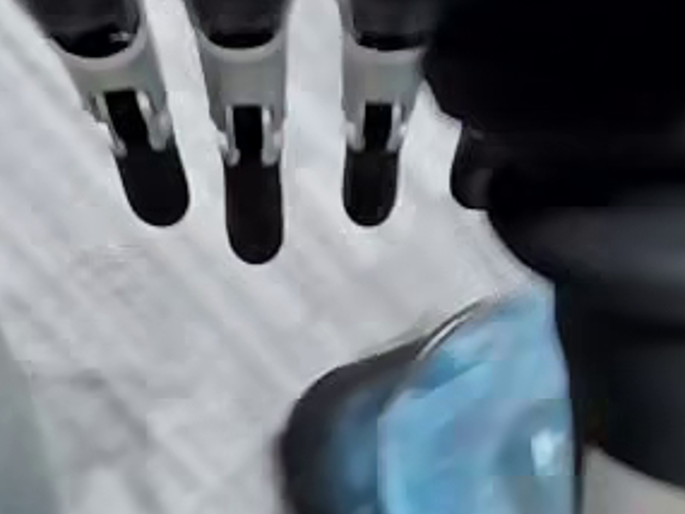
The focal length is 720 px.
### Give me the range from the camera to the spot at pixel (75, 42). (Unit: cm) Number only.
12.8

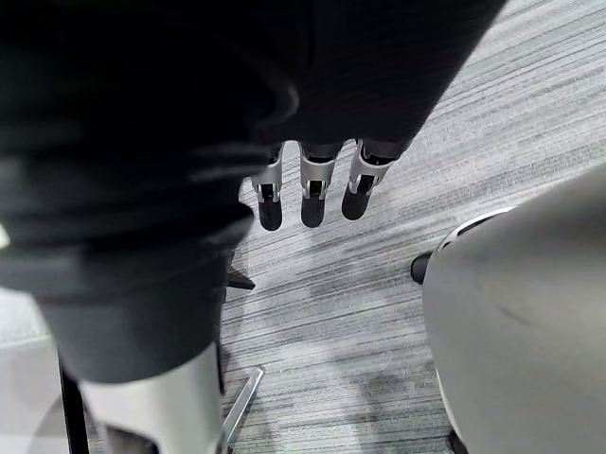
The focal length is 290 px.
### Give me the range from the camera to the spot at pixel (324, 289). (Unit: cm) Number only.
60.2

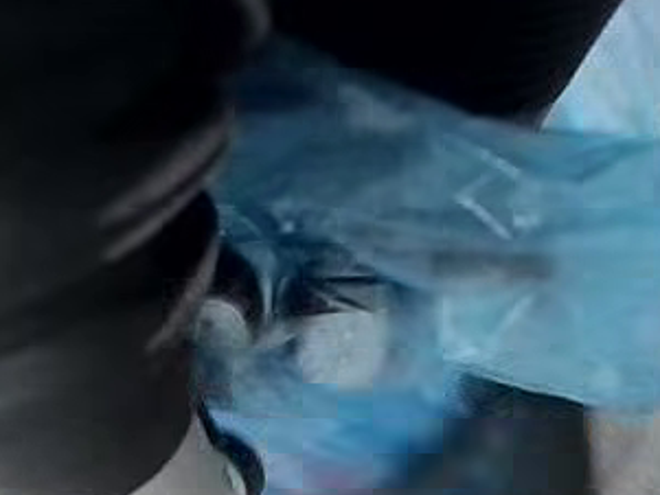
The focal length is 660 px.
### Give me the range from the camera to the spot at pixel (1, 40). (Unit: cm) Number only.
10.0

